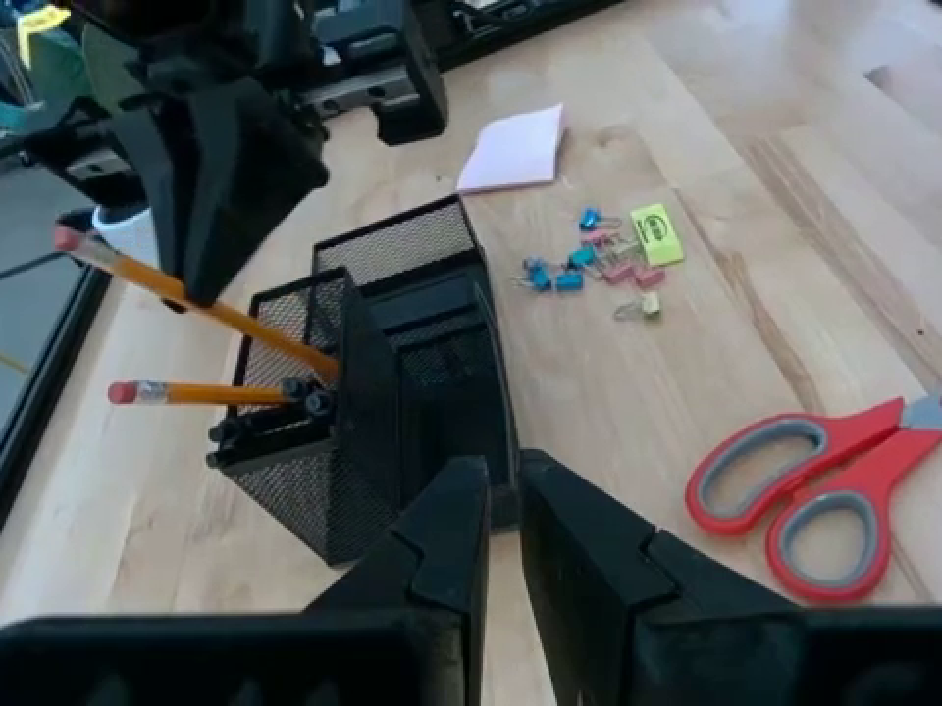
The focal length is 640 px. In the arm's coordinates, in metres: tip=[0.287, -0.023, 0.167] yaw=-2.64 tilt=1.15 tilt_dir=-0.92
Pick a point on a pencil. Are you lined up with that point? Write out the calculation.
Pencil: at (132, 273)
Where the gripper would land if lowered straight down: below the image
Gap right in the image ≈ -0.117 m
Gap up in the image ≈ 0.103 m
Image right, in the arm's axes = (cos(yaw), sin(yaw)) = (cos(-2.64), sin(-2.64)) = (-0.877, -0.481)
Image up, in the arm's axes = (-sin(yaw), cos(yaw)) = (0.481, -0.877)
Move = gap right * image right + gap up * image up = -0.117 * (-0.877, -0.481) + 0.103 * (0.481, -0.877) = (0.152, -0.034) m
New position = tip + move = (0.287, -0.023) + (0.152, -0.034) = (0.439, -0.057) m
Length of the move = sqrt(0.152^2 + (-0.034)^2) = 0.156 m
Lined up (within 0.02 m)? 0.156 >= 0.02, so no
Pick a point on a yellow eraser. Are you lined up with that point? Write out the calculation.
Yellow eraser: at (656, 234)
Where the gripper would land if lowered straight down: below the image
Gap right in the image ≈ 0.074 m
Gap up in the image ≈ 0.257 m
Image right, in the arm's axes = (cos(yaw), sin(yaw)) = (cos(-2.64), sin(-2.64)) = (-0.877, -0.481)
Image up, in the arm's axes = (-sin(yaw), cos(yaw)) = (0.481, -0.877)
Move = gap right * image right + gap up * image up = 0.074 * (-0.877, -0.481) + 0.257 * (0.481, -0.877) = (0.059, -0.261) m
New position = tip + move = (0.287, -0.023) + (0.059, -0.261) = (0.346, -0.284) m
Length of the move = sqrt(0.059^2 + (-0.261)^2) = 0.268 m
Lined up (within 0.02 m)? 0.268 >= 0.02, so no
